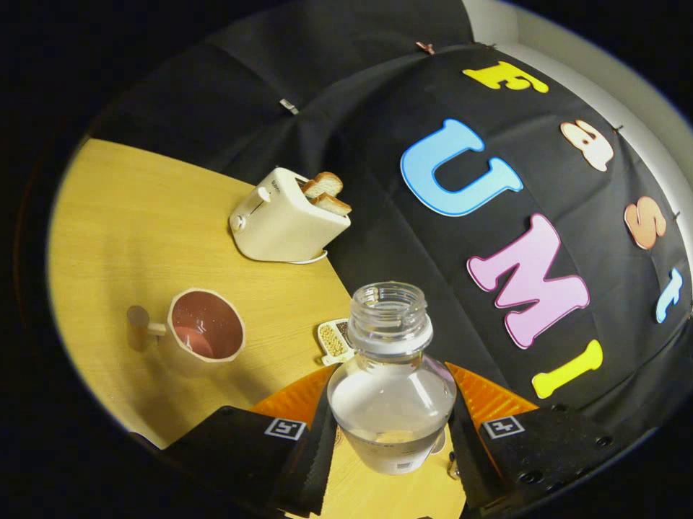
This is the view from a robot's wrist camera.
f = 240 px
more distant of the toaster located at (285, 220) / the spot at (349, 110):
the spot at (349, 110)
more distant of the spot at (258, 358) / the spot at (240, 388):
the spot at (258, 358)
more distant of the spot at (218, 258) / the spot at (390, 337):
the spot at (218, 258)
